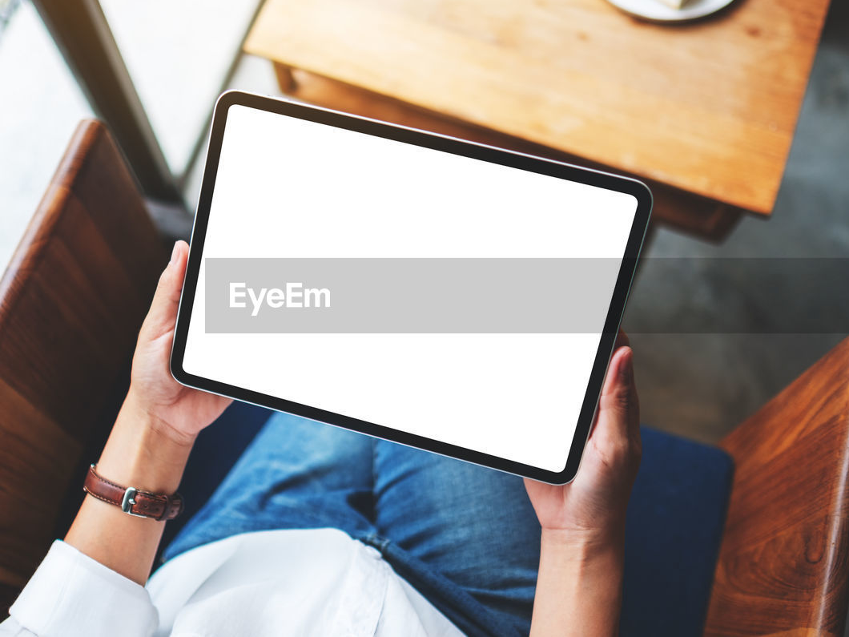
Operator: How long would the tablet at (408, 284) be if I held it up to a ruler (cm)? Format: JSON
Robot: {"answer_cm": 24.3}
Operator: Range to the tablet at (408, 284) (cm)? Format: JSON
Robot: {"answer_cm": 42.2}
